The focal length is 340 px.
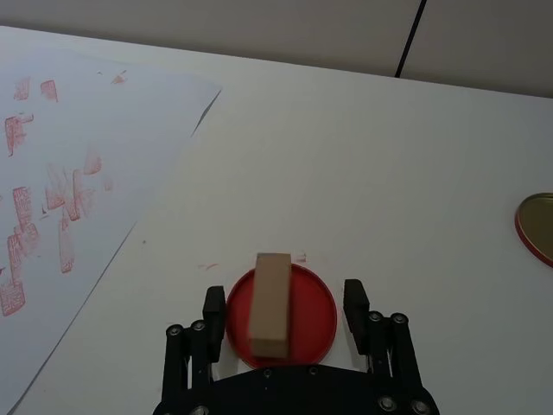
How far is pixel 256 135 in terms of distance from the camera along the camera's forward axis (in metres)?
0.30

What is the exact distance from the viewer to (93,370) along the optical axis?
184 mm

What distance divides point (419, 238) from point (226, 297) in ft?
0.45

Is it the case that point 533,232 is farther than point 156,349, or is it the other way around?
point 533,232

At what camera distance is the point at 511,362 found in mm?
190

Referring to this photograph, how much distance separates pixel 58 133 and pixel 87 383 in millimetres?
209

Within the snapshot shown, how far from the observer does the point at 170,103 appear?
1.026 ft

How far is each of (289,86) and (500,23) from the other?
20.6 cm

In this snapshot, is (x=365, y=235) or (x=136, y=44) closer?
(x=365, y=235)

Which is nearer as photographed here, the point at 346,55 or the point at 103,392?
the point at 103,392

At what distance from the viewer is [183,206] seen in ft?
0.83

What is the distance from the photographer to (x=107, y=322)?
200 millimetres

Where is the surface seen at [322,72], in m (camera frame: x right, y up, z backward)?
(0.046, 0.141, -0.353)

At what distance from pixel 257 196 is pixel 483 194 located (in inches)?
6.94

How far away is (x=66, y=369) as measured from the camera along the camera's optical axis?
0.18m

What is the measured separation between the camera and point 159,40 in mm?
374

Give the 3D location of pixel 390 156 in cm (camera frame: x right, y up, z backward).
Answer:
(9.5, 4.3, -28.6)

